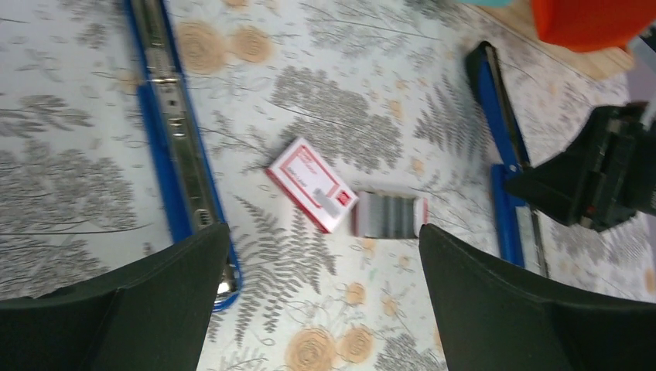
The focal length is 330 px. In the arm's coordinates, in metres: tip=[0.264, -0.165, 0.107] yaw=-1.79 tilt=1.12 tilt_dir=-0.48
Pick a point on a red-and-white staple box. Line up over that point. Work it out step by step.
Red-and-white staple box: pixel (312, 185)
Spot straight below the gripper: (258, 237)
Offset right in the image ≈ 0.036 m
Offset up in the image ≈ 0.040 m
Image right, in the arm's axes = (cos(yaw), sin(yaw)) = (cos(-1.79), sin(-1.79)) = (-0.217, -0.976)
Image up, in the arm's axes = (-sin(yaw), cos(yaw)) = (0.976, -0.217)
Move = offset right · image right + offset up · image up = 0.036 · (-0.217, -0.976) + 0.040 · (0.976, -0.217) = (0.031, -0.044) m
Target = tip + move = (0.264, -0.165) + (0.031, -0.044) = (0.295, -0.209) m
Length of the move = √(0.031² + (-0.044)²) = 0.054 m
Already lined up (within 0.02 m)? 0.054 ≥ 0.02, so no
